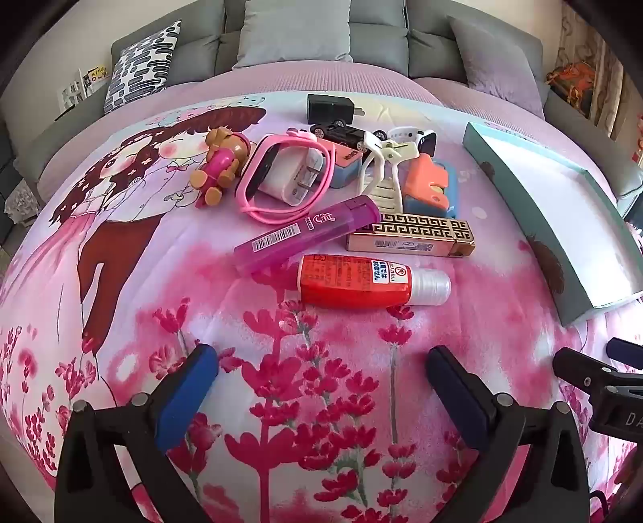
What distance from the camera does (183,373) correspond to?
0.253ft

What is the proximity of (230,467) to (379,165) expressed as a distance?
0.567ft

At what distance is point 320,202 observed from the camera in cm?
16.5

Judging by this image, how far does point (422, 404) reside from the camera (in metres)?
0.089

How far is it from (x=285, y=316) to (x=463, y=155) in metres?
0.251

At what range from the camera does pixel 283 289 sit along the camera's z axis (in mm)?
124

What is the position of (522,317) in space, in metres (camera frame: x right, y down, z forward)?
(0.121, 0.024, 0.110)

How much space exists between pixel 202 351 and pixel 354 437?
71 millimetres

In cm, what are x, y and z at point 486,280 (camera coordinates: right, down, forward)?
(10.1, 0.2, 12.7)

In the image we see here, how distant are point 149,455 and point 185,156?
0.265 meters

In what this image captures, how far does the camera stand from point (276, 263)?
0.129m

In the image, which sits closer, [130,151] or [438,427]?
[438,427]

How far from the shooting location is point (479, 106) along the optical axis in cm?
40.3

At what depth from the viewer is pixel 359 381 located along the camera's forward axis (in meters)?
0.097

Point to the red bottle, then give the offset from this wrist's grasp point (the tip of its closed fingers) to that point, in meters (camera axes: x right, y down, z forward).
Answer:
[361, 282], offset (0.018, -0.033, -0.022)

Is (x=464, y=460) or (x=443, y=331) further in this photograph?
(x=443, y=331)

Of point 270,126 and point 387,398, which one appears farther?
point 270,126

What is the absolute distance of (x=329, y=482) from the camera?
0.071 meters
